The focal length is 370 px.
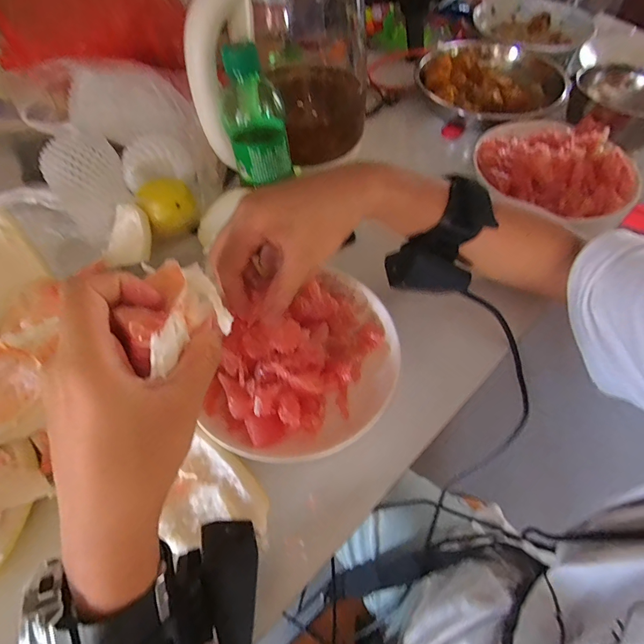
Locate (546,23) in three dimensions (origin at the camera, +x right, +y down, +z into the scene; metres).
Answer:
(0.399, -0.531, 0.658)

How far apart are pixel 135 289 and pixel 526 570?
1.502 feet

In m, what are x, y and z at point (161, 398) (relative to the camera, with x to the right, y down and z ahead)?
(-0.074, 0.035, 0.171)

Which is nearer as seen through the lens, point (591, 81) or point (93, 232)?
point (93, 232)

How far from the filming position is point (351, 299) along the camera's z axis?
346mm

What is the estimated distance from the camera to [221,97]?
1.137ft

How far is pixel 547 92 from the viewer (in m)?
0.544

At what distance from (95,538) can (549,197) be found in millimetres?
470

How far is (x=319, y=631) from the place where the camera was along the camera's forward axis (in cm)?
49.3

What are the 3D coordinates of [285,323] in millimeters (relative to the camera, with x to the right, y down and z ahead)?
(-27, 1, 280)

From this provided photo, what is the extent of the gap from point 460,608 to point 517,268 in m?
0.335

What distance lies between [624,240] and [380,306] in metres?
0.184

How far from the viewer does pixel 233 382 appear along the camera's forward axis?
0.293 meters

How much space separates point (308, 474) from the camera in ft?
0.920

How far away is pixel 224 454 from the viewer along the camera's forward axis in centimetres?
26.2

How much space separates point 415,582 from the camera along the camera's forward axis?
438 millimetres

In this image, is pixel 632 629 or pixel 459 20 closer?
pixel 632 629

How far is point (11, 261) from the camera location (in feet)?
1.131

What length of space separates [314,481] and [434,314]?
0.186 m

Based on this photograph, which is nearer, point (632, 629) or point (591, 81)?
point (632, 629)

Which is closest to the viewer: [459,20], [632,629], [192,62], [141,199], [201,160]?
[632,629]

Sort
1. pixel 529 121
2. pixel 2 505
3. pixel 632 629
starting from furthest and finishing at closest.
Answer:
1. pixel 529 121
2. pixel 2 505
3. pixel 632 629

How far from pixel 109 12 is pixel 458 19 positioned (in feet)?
1.920
